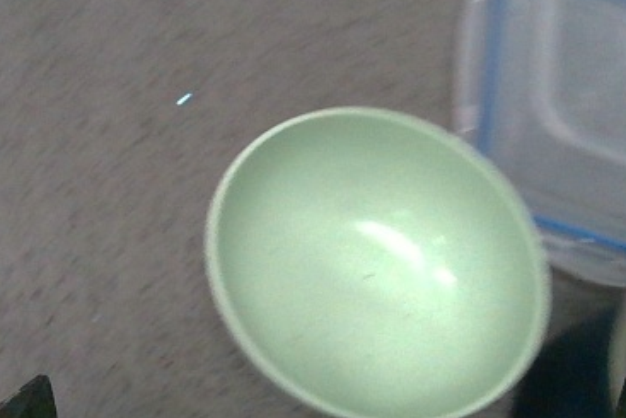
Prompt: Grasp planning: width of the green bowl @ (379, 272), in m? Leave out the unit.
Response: 0.134

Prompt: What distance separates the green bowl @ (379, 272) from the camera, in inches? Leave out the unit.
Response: 12.6

